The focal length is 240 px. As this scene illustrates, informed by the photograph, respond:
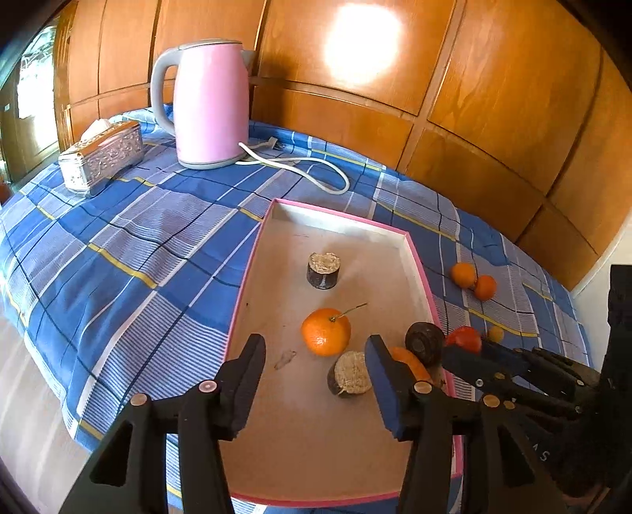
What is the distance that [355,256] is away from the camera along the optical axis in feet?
0.965

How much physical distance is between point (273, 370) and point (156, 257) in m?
0.177

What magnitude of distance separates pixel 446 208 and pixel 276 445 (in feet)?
1.612

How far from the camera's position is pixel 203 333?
19.3cm

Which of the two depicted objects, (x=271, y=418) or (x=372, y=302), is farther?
(x=372, y=302)

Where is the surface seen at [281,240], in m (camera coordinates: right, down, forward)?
(-0.038, -0.040, 0.281)

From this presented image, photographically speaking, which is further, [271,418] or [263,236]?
[263,236]

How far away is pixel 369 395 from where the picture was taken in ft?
0.596

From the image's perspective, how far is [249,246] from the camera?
27.0 cm

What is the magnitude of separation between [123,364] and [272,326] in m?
0.139

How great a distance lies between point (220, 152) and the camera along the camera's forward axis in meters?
0.364

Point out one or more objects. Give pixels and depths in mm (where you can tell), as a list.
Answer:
- stem [333, 319]: 185 mm
- pink kettle [211, 103]: 296 mm
- red tomato [464, 338]: 144 mm
- white cord [344, 182]
- silver tissue box [103, 156]
- pink-rimmed tray [415, 263]: 277 mm

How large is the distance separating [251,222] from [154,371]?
0.689ft

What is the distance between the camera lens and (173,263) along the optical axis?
228 millimetres

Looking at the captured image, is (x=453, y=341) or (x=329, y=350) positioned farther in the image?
(x=329, y=350)

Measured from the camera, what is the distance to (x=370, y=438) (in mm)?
156

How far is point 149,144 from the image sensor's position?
0.437 meters

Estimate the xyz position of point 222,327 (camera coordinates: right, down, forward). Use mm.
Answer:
(-81, 46, 202)
